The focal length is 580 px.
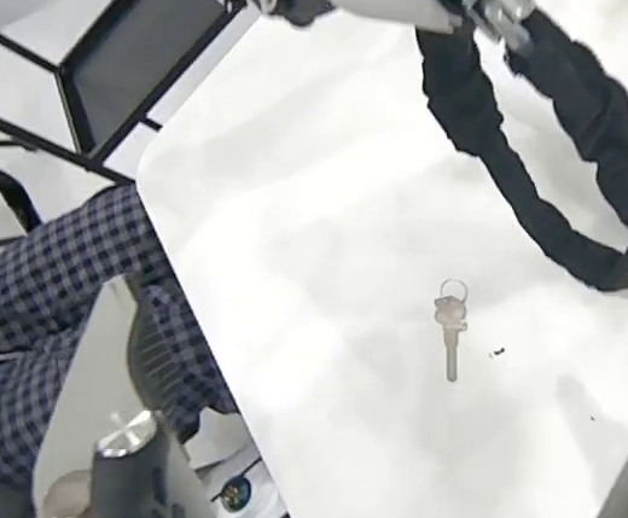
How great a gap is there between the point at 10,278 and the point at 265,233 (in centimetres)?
46.8

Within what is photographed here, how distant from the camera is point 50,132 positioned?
218.7 centimetres

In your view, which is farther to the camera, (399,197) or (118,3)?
(118,3)

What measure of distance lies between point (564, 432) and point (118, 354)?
1.062ft

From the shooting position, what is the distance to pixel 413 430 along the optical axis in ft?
1.366

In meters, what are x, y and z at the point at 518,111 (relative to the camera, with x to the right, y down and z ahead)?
(0.156, -0.117, 0.432)

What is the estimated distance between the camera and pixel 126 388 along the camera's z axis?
0.331ft

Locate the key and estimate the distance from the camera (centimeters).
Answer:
[451,336], 41.8 centimeters

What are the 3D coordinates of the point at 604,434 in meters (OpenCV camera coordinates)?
(0.177, 0.111, 0.334)

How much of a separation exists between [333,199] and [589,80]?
365 millimetres

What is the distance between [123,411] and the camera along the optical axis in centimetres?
9.7

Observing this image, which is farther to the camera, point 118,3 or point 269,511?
point 118,3

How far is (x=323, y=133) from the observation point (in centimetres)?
56.1

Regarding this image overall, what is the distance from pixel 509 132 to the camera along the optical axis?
435 mm

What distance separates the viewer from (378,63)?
544mm

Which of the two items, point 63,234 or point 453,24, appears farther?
point 63,234

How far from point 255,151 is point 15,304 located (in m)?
0.452

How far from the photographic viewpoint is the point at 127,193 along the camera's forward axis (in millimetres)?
827
